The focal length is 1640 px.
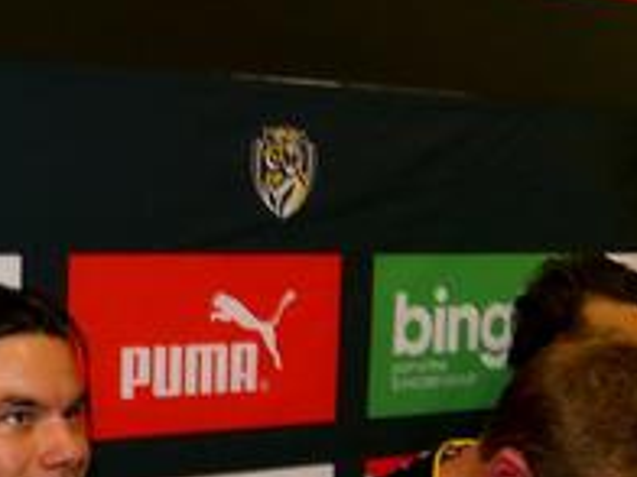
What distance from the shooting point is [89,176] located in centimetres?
268

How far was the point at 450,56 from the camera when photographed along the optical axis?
3176mm

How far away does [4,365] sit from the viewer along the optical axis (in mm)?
2269

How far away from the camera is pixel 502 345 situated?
10.6 feet

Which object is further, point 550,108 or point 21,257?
point 550,108

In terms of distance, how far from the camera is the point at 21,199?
263 centimetres

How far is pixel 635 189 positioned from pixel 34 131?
1320 mm

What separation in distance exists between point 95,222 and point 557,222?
1.00 meters

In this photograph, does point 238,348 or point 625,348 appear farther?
point 238,348

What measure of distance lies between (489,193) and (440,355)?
33 cm

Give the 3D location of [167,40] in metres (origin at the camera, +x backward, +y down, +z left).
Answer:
(-2.86, -0.33, 0.24)

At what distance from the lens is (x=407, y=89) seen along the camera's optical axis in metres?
3.10

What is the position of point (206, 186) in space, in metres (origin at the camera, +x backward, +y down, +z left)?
(-2.82, -0.08, 0.18)

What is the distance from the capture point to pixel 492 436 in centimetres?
235

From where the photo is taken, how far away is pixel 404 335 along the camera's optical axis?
3.09 m

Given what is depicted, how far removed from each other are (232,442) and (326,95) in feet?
2.05

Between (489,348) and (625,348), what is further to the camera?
(489,348)

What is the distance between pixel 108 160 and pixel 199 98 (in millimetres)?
200

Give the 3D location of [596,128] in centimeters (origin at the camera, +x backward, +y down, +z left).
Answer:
(-329, -23, -56)

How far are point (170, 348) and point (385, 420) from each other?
1.59ft

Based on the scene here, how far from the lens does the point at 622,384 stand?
2242mm
